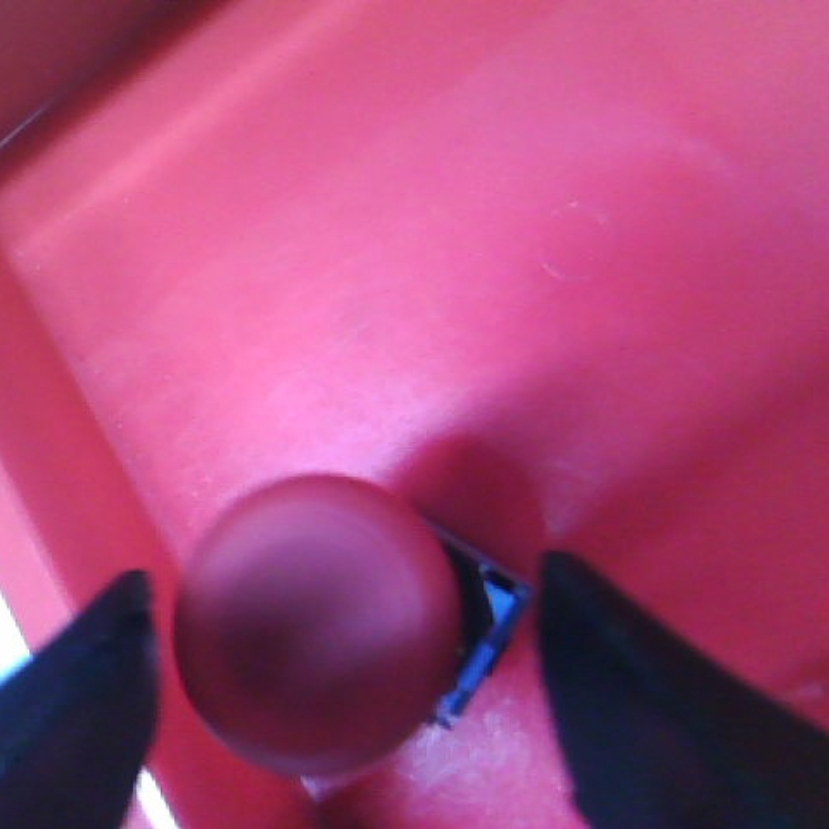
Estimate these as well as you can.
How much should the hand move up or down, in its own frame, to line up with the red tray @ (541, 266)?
up: 0.033m

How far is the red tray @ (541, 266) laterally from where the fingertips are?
right: 0.039m

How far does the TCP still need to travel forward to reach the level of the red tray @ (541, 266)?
~0.081m

